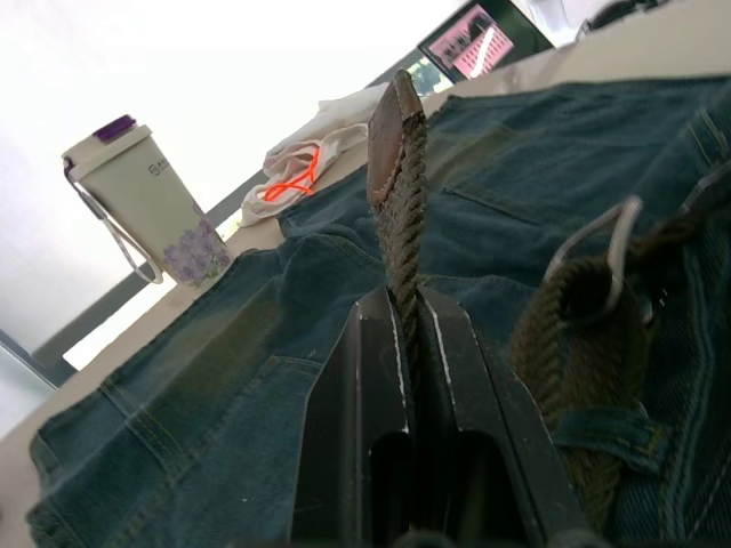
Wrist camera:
Using depth, how far is the spot at [378, 34] from the spot at [238, 160]? Roughly is fine. About 20 in.
How far is the spot at [628, 393] from where the picture was taken? Roughly is fine. About 6 in.
Distance of the spot at [378, 34] from camera < 30 in? Answer yes or no. No.
